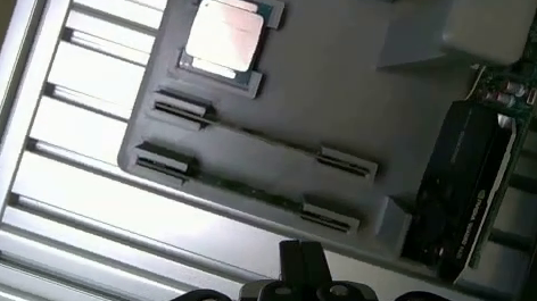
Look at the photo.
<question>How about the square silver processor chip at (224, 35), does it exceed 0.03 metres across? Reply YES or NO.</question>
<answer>YES</answer>
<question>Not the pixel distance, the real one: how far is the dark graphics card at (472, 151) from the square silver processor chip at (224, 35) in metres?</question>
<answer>Roughly 0.157 metres</answer>
